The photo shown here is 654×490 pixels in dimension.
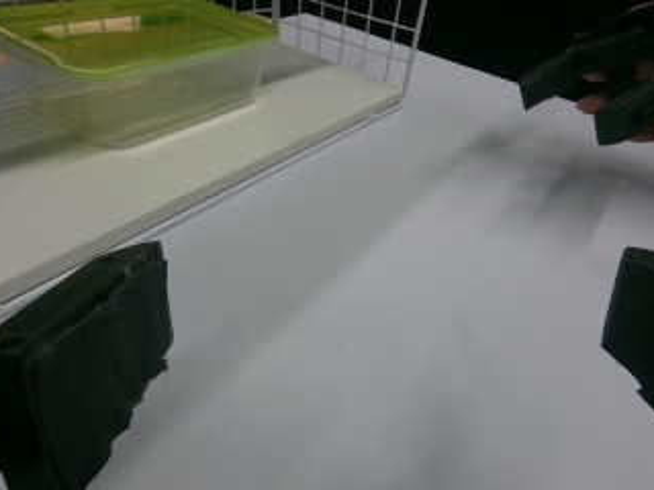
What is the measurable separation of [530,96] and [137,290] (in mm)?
316

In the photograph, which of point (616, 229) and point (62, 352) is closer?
point (62, 352)

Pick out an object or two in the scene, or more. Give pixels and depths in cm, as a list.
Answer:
- container (131, 66): 22.3 cm

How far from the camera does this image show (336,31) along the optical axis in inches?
21.50

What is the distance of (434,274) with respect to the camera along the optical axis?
0.752 feet

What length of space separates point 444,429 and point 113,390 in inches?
5.02

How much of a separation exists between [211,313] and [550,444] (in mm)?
144

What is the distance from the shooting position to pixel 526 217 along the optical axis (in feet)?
0.929

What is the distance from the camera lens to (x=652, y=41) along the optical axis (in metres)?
0.276

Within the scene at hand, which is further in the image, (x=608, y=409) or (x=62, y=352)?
(x=608, y=409)

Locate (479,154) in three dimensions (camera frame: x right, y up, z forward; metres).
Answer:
(0.120, 0.072, 0.345)

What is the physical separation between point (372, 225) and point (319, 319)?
0.259 feet

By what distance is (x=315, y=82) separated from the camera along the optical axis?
0.375 meters

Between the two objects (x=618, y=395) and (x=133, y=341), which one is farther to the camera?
(x=618, y=395)

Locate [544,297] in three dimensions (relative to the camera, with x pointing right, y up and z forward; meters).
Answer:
(0.113, -0.027, 0.225)

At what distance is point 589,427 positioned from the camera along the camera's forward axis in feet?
0.554

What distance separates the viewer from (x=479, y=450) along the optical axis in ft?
0.516

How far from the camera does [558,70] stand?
299 mm
